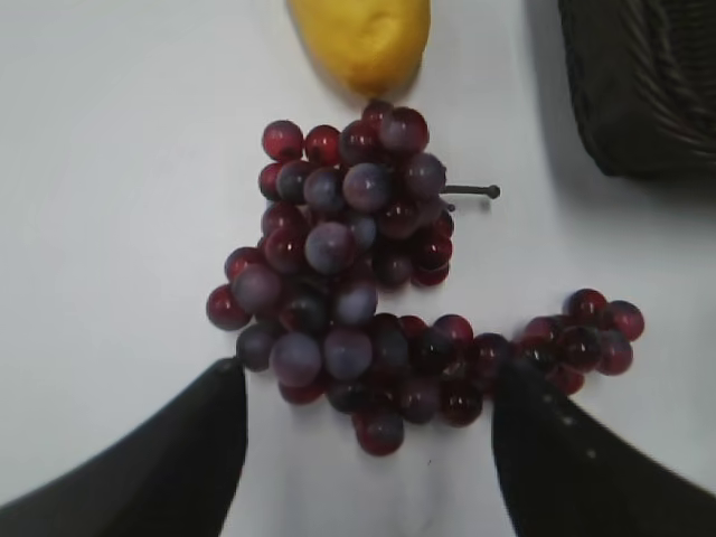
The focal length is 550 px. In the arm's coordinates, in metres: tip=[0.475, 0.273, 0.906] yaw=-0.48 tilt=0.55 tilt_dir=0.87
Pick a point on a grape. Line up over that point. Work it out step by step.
Grape: pixel (359, 291)
Going straight down, the gripper lands at: (337, 385)
Error right in the picture: about 0.007 m
Error up in the picture: about 0.033 m
Picture right, in the arm's axes = (cos(yaw), sin(yaw)) = (cos(-0.48), sin(-0.48)) = (0.887, -0.462)
Picture up, in the arm's axes = (-sin(yaw), cos(yaw)) = (0.462, 0.887)
Move = error right * picture right + error up * picture up = 0.007 * (0.887, -0.462) + 0.033 * (0.462, 0.887) = (0.021, 0.026) m
Goal = tip + move = (0.475, 0.273) + (0.021, 0.026) = (0.496, 0.299) m
Length of the move = sqrt(0.021^2 + 0.026^2) = 0.033 m
Already lined up (within 0.02 m)? 0.033 >= 0.02, so no
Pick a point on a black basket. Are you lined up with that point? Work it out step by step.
Black basket: pixel (649, 90)
Going straight down, the gripper lands at: (337, 385)
Error right in the picture: about 0.099 m
Error up in the picture: about 0.099 m
Picture right, in the arm's axes = (cos(yaw), sin(yaw)) = (cos(-0.48), sin(-0.48)) = (0.887, -0.462)
Picture up, in the arm's axes = (-sin(yaw), cos(yaw)) = (0.462, 0.887)
Move = error right * picture right + error up * picture up = 0.099 * (0.887, -0.462) + 0.099 * (0.462, 0.887) = (0.134, 0.042) m
Goal = tip + move = (0.475, 0.273) + (0.134, 0.042) = (0.609, 0.315) m
Length of the move = sqrt(0.134^2 + 0.042^2) = 0.140 m
Lined up (within 0.02 m)? 0.140 >= 0.02, so no
